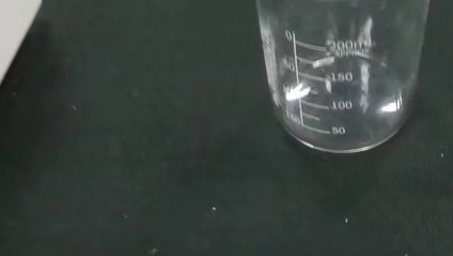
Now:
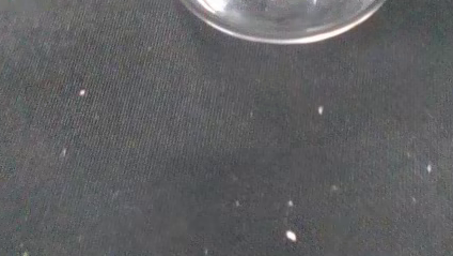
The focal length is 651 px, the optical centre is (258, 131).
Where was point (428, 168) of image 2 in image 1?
out of view
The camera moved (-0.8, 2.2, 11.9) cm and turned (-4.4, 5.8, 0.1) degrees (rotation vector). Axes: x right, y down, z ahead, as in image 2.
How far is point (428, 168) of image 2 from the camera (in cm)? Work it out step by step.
Same point in image 1: out of view, so can't triangulate
Depth by eye: about 15.3 cm
